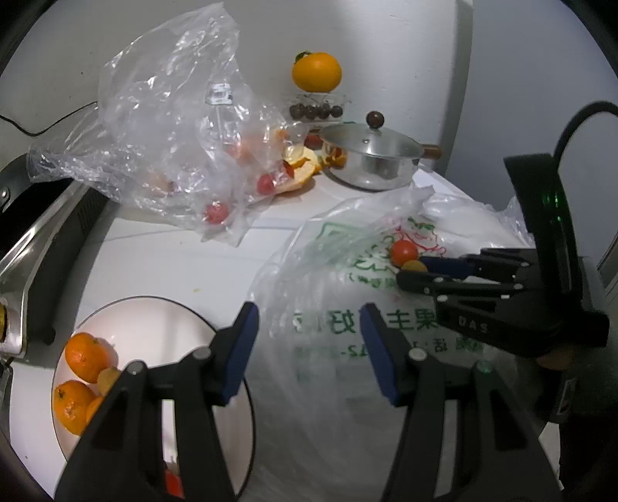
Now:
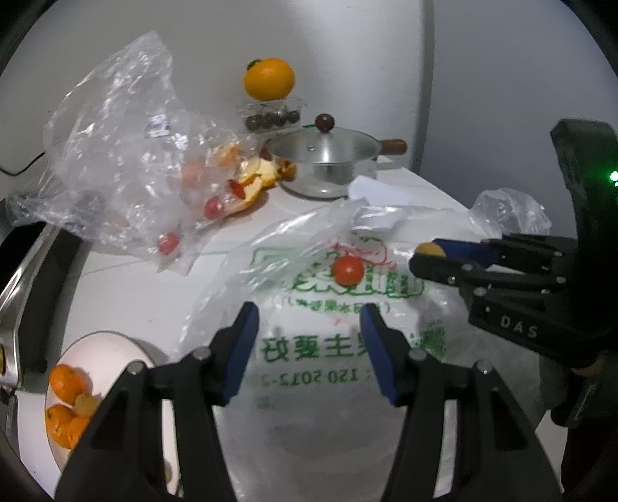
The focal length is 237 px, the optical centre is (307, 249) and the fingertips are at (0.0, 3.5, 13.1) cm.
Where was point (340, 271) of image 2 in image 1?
[397, 253]
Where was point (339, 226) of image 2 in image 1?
[405, 209]
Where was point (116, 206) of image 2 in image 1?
[165, 167]
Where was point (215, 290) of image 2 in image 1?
[283, 259]
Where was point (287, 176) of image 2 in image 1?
[336, 165]
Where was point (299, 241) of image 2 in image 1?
[365, 221]
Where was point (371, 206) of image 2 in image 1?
[437, 193]
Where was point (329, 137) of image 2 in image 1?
[376, 134]
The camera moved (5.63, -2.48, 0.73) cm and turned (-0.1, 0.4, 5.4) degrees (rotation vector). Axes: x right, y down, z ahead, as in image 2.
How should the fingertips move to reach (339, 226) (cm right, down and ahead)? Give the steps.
In image 1: (405, 209)
Lens distortion: too large to triangulate
Estimated depth ≈ 19.0 cm
Right of the camera = (x - centre x) * depth / focal length = (339 - 307) * 19.0 / 237 = 2.6 cm
Down from the camera = (y - centre y) * depth / focal length = (226 - 249) * 19.0 / 237 = -1.8 cm
Offset = (right, down, depth) - fingertips = (2.6, -1.8, 19.0) - (0.0, 3.5, 13.1) = (2.6, -5.3, 5.9) cm
Would closing now pinch that exact spot? no
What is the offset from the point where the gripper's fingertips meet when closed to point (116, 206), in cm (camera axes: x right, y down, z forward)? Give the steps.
In image 1: (165, 167)
Lens distortion: too large to triangulate
Estimated depth ≈ 20.6 cm
Right of the camera ≈ -22.2 cm
Down from the camera ≈ -5.0 cm
Offset = (right, down, depth) - fingertips = (-22.2, -5.0, 20.6) - (0.0, 3.5, 13.1) = (-22.2, -8.5, 7.5) cm
Would closing now pinch that exact spot? no
